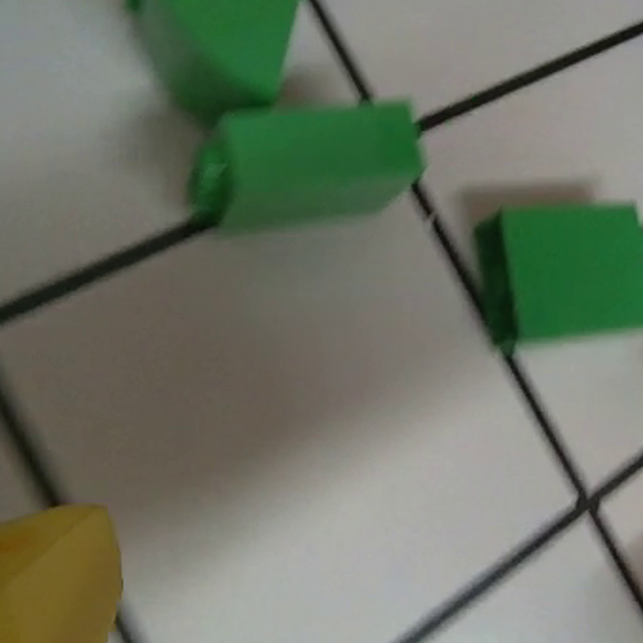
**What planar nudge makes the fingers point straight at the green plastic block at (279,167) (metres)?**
0.026 to the left, 0.028 up

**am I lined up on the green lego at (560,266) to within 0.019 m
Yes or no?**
No

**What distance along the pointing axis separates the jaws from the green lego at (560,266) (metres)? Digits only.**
0.087

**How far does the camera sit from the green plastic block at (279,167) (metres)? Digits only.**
0.139

